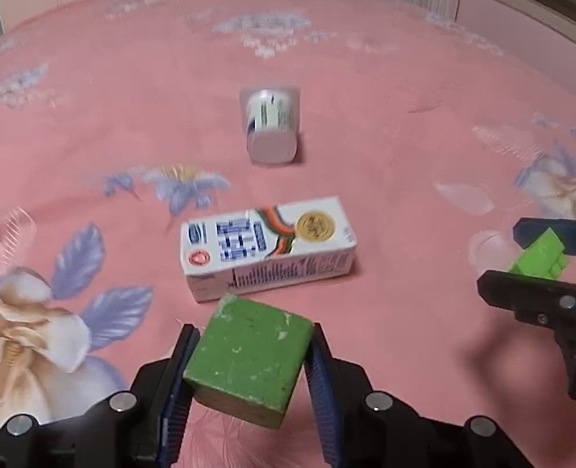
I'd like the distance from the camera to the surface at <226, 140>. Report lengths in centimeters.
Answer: 37.1
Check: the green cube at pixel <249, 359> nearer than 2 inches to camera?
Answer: no
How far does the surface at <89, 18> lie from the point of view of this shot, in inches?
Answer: 37.1
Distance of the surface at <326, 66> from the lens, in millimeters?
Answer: 524
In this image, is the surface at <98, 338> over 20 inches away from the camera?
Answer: no
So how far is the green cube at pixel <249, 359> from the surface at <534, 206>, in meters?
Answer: 0.368
